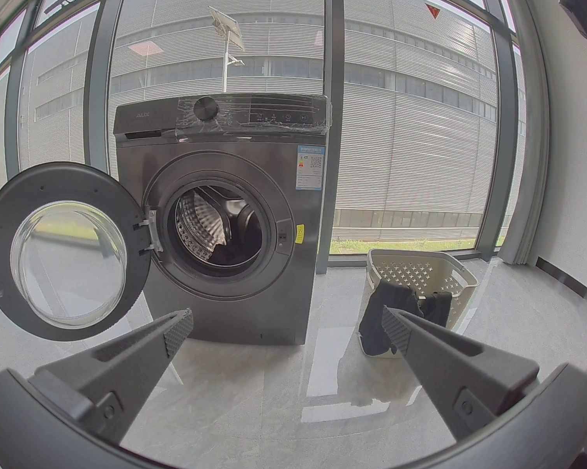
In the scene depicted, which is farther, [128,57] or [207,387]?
[128,57]

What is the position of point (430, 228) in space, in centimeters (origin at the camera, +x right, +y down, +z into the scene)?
(103.3, -2.3, 136.6)

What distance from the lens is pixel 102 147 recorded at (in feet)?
2.996

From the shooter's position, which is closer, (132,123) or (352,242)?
(132,123)

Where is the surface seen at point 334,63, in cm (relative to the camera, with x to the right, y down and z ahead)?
(21.4, -83.3, 78.1)

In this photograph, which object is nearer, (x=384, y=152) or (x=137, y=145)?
(x=137, y=145)

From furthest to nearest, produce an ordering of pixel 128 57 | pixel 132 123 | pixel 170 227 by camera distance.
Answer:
1. pixel 128 57
2. pixel 170 227
3. pixel 132 123

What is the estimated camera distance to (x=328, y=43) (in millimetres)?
758

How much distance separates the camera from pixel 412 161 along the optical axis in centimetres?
113.6

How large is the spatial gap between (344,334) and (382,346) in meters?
0.274

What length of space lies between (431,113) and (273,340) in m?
1.531

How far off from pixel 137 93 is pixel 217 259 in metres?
1.200

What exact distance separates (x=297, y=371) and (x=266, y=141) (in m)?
0.742

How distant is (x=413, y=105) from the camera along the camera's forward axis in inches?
38.86

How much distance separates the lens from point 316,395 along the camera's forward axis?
572mm

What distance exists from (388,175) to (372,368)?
1040mm

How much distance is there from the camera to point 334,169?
39.34 inches

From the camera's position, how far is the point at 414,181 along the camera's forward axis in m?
1.196

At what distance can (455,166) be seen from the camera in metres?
1.174

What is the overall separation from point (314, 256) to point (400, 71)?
1.207 meters

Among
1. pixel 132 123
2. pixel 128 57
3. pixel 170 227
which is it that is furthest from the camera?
pixel 128 57

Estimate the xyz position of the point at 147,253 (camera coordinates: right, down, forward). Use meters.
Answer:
(-0.418, 0.064, 0.504)

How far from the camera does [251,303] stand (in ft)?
2.104
